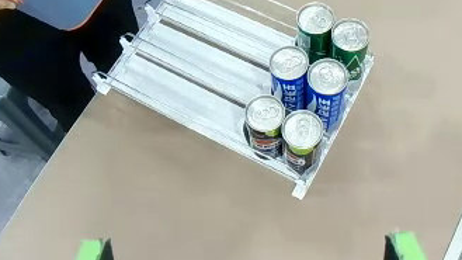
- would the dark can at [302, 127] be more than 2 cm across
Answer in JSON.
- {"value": true}
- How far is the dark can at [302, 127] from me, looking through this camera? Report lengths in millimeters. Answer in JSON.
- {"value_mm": 623}
